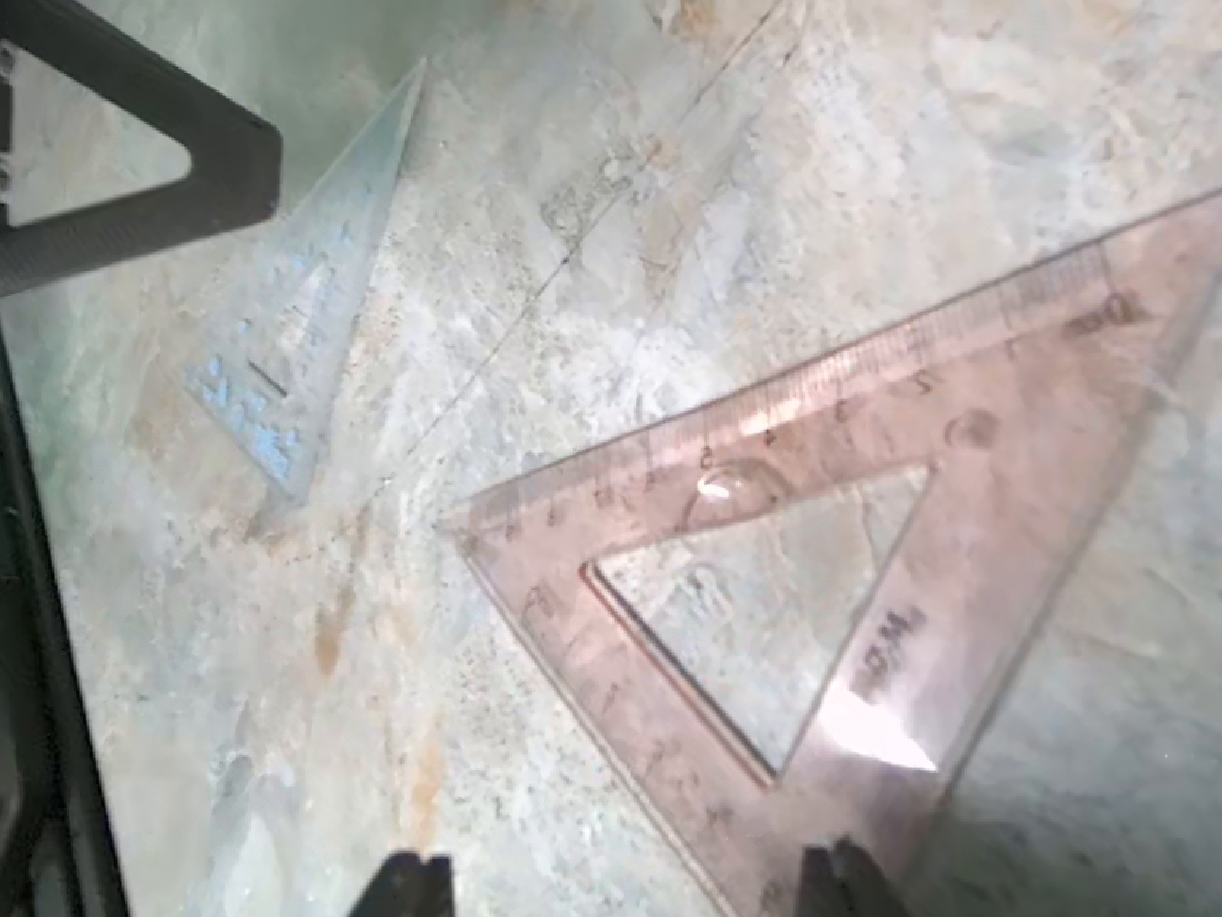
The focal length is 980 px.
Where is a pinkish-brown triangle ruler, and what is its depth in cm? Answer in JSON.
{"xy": [998, 540], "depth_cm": 9.1}
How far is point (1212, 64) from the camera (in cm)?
8.5
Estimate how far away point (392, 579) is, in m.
0.166
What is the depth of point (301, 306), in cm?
21.0
